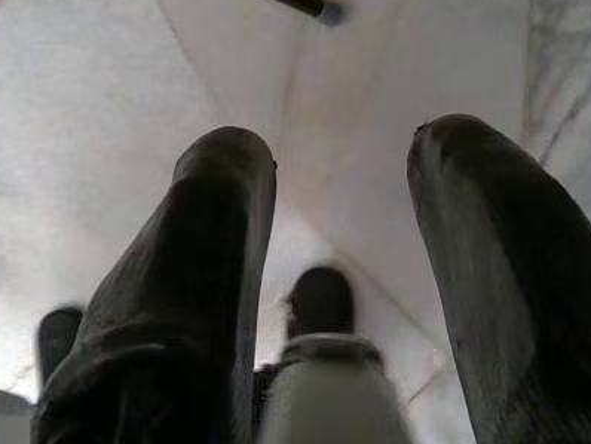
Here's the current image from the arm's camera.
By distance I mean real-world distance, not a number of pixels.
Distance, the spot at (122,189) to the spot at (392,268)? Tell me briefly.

They're about 311 mm apart.

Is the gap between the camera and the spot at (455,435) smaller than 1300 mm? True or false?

true

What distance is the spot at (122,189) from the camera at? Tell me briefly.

I'd say 667 mm.

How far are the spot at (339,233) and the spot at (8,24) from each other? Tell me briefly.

Around 445 mm.

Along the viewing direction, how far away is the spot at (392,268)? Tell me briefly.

I'd estimate 652 mm.

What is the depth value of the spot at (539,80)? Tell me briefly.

Its depth is about 647 mm.

